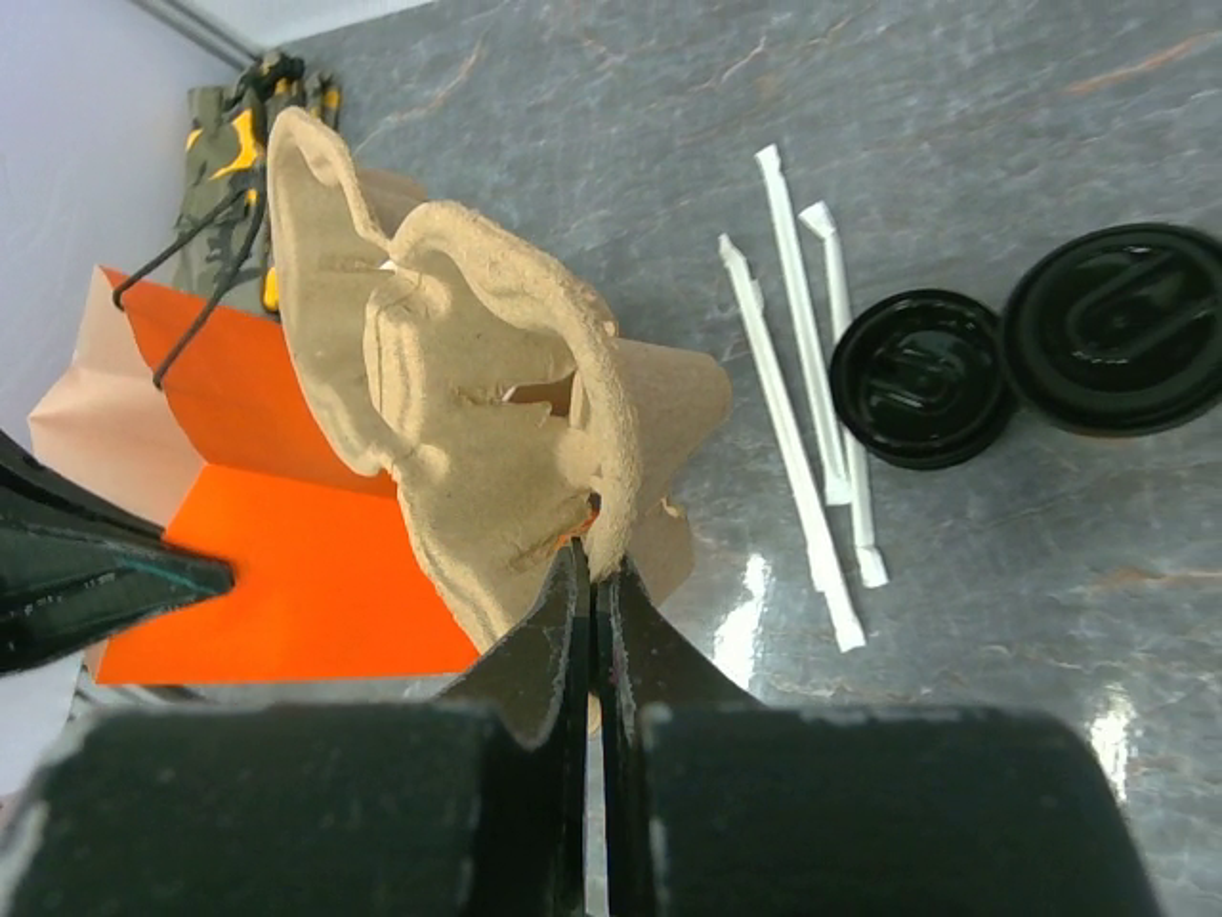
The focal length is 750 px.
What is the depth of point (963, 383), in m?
0.38
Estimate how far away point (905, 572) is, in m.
0.41
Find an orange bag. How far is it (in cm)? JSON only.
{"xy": [218, 457], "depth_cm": 28.9}
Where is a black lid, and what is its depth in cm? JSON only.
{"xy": [1114, 323], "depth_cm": 29.2}
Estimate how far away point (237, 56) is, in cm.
88.0
